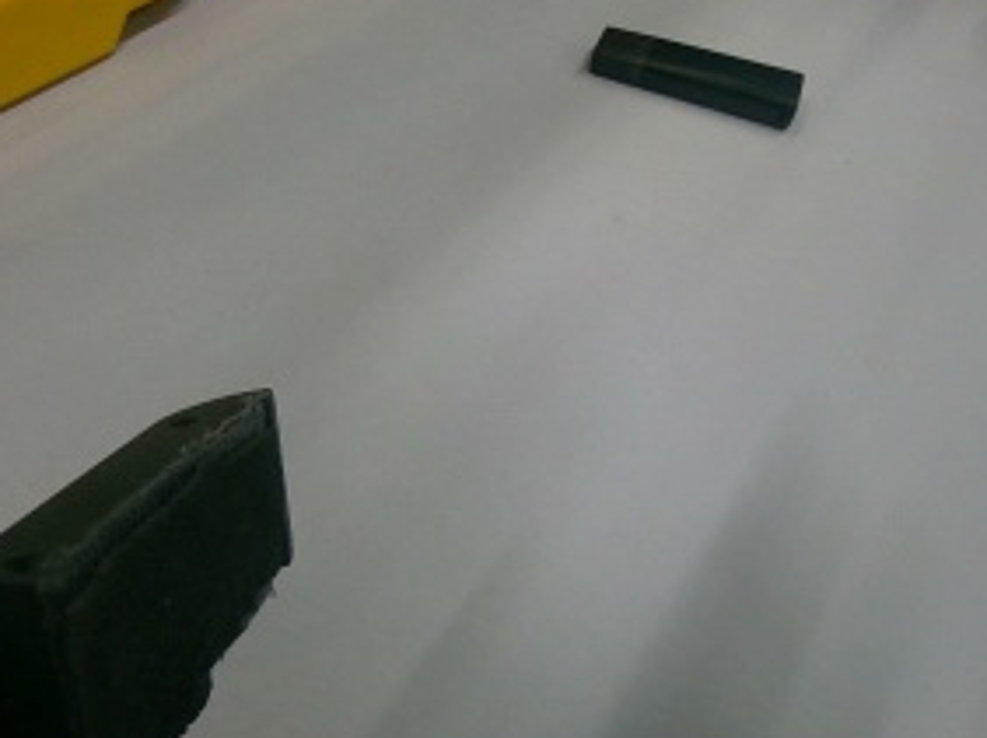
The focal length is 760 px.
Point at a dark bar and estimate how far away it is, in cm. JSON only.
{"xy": [743, 89], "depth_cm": 21.4}
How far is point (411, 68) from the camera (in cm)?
21.7
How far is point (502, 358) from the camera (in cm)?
16.2
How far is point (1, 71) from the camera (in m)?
0.184
